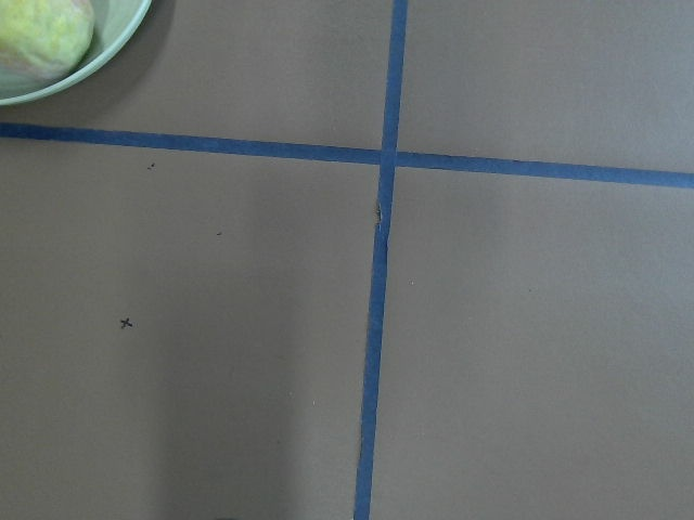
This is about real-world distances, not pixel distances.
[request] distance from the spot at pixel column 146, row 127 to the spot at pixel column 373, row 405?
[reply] roughly 0.244 m
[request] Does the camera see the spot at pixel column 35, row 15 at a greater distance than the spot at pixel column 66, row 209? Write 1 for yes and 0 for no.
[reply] 0
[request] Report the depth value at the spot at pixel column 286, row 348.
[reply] 0.337 m from the camera.
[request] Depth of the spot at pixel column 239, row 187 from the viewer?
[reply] Maybe 0.341 m.
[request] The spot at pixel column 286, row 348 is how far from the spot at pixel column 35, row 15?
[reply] About 0.244 m, straight-line.
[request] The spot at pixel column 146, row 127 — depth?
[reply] Close to 0.343 m.
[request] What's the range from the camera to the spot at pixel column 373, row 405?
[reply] Depth: 0.335 m.
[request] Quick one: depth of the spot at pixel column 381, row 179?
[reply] Looks like 0.342 m.
